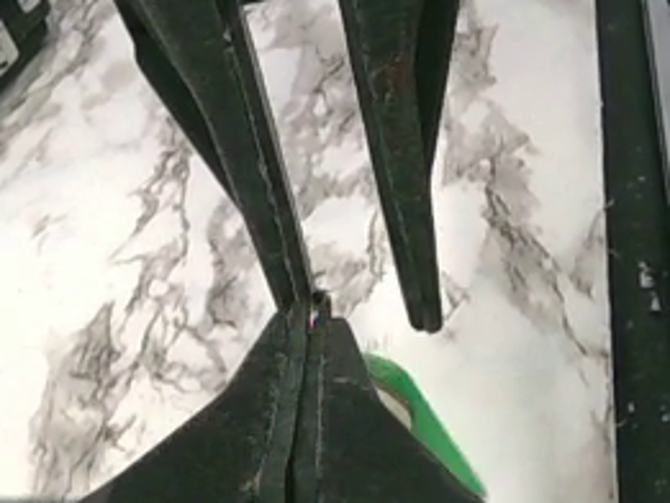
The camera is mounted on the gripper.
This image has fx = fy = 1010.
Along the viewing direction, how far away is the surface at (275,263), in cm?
About 15.7cm
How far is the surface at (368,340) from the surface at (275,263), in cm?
About 24.2cm
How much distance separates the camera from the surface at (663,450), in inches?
About 13.6in
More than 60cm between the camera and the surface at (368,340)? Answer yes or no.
No
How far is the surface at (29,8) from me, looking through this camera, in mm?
About 551mm
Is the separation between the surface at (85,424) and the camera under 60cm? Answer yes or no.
Yes
